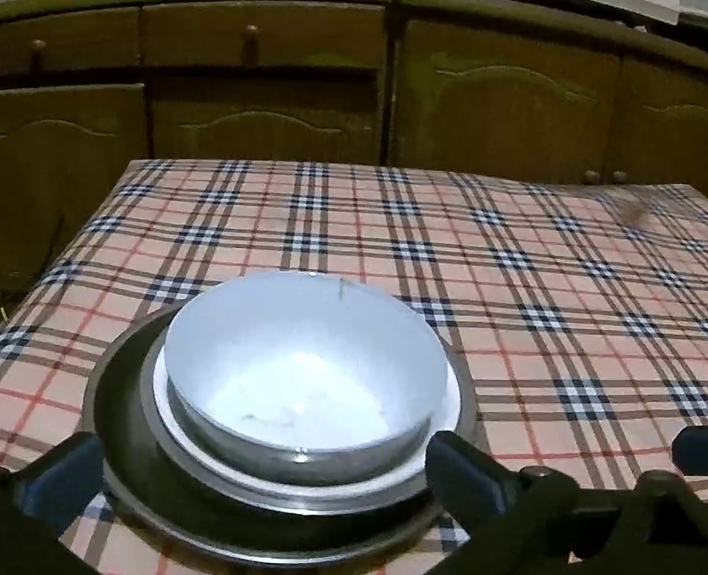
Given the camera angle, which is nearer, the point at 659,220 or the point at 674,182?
the point at 659,220

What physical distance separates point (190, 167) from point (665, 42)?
31.06 inches

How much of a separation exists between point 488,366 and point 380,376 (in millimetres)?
125

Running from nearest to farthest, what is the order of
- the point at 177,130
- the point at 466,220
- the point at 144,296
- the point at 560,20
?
1. the point at 144,296
2. the point at 466,220
3. the point at 560,20
4. the point at 177,130

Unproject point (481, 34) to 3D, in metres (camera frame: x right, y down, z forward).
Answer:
(0.206, -0.387, 0.783)

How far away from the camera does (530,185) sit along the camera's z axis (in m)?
0.72

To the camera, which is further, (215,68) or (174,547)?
(215,68)

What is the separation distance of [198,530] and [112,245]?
0.32 metres

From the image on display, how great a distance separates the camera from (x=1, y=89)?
0.80 meters

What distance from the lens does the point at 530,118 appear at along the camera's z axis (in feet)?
2.77

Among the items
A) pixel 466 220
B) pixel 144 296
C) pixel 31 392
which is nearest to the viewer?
pixel 31 392

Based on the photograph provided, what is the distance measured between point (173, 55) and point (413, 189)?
43.3cm

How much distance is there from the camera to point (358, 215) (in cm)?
58.6

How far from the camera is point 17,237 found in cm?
93.0

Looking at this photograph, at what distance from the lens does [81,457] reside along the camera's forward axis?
0.12 m

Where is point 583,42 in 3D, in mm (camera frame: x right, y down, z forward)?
(379, -390, 780)

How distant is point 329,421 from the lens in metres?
0.28

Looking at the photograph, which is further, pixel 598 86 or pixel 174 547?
pixel 598 86

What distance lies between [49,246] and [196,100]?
0.41 meters

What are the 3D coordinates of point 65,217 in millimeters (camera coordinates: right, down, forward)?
(-518, -132, 910)

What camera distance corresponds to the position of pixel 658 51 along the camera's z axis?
77.3 centimetres

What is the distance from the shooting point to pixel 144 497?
0.736 feet

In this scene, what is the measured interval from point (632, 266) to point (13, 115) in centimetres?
97.2
